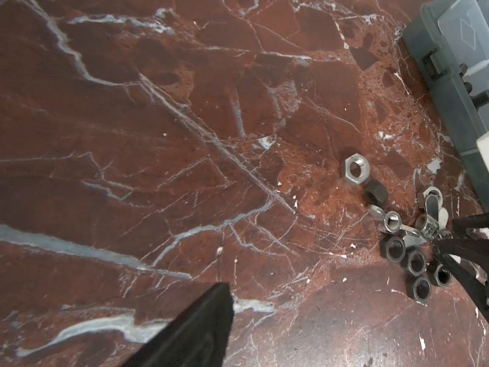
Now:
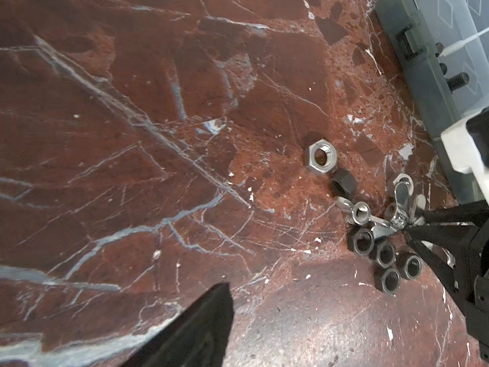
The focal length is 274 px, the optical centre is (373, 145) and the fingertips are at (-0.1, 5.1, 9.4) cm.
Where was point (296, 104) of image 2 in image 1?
[334, 123]
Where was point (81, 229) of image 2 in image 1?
[165, 225]
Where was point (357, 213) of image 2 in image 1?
[389, 222]
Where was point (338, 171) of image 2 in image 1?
[371, 182]
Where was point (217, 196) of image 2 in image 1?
[268, 202]
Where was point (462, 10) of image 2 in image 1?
[484, 33]
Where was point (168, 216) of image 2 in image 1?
[229, 218]
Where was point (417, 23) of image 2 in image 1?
[441, 47]
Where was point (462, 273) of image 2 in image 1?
out of view
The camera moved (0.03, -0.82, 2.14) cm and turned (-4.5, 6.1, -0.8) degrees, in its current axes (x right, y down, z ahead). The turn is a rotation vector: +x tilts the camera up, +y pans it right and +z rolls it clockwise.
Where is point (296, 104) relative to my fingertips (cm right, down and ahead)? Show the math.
Match in image 1: (334, 123)
Lens distortion: small
Corrected for the turn = (334, 123) rotated by (4.5, -6.1, 0.8) degrees = (304, 100)
Shift in x = 304 − 296 = 8 px, too small to triangulate
Depth by eye ≈ 22.3 cm
Right of the camera ≈ -6.3 cm
Down from the camera ≈ -3.1 cm
From the fingertips = (right, down, depth) − fingertips = (-6.3, -3.1, 22.3) − (-0.1, 5.1, 9.4) = (-6.2, -8.2, 12.9) cm
Would the fingertips close on that exact spot? no
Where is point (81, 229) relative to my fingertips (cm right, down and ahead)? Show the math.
Match in image 1: (165, 225)
Lens distortion: small
Corrected for the turn = (165, 225) rotated by (4.5, -6.1, 0.8) degrees = (119, 205)
Shift in x = 119 − 81 = 38 px
Pixels from centre = 119 − 373 = -254 px
Depth = (focal length × move right − pixels from centre × move ahead) / shift = (274 × 0.03 − (-254) × 2.14) / 38 = (8.22 − (-543.56)) / 38 = 551.78 / 38 = 14.5 cm
Right of the camera ≈ -15.5 cm
Down from the camera ≈ 4.2 cm
From the fingertips = (right, down, depth) − fingertips = (-15.5, 4.2, 14.5) − (-0.1, 5.1, 9.4) = (-15.4, -0.9, 5.1) cm
Would the fingertips close on that exact spot? no
